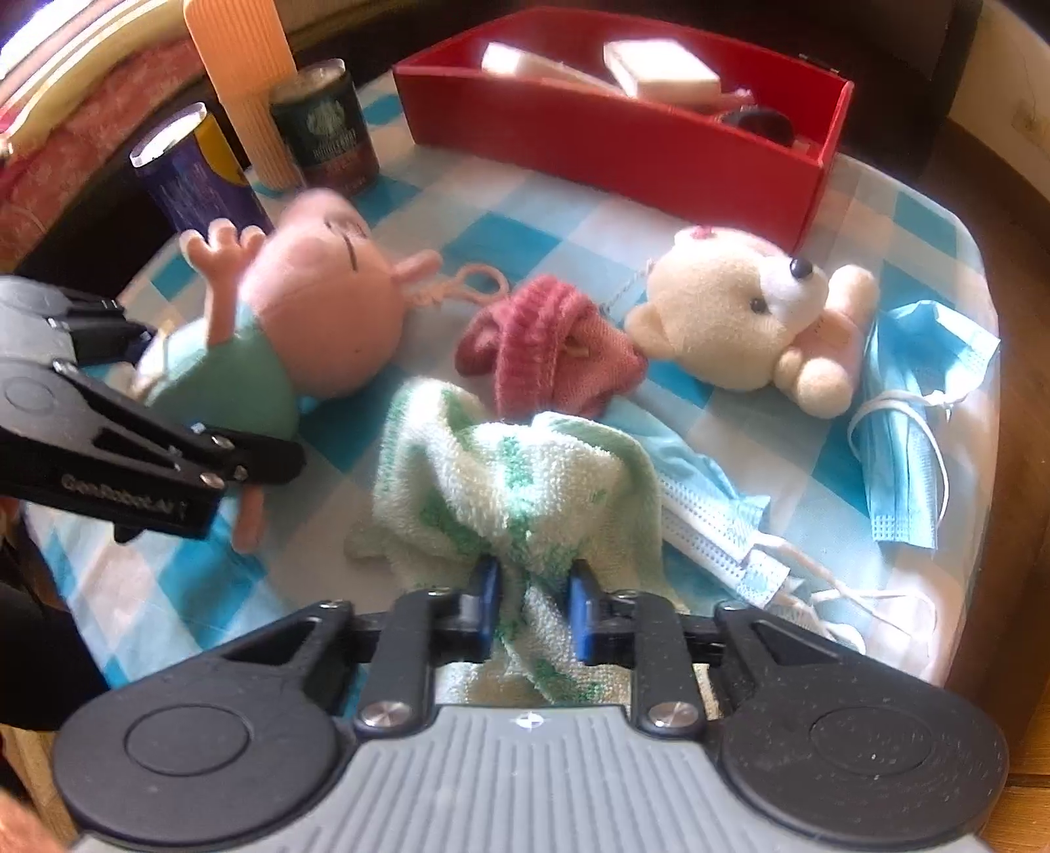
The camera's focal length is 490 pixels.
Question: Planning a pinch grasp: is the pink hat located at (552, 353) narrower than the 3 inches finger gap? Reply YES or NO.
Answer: YES

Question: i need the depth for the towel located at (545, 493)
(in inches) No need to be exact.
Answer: I'd say 5 inches.

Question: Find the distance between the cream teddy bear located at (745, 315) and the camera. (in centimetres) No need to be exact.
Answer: I'd estimate 17 centimetres.

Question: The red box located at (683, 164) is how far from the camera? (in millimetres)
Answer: About 212 millimetres from the camera.

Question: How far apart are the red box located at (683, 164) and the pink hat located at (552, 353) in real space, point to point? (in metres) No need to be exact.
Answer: It comes to 0.15 metres.

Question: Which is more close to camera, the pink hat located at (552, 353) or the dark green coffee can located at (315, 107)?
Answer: The pink hat is in front.

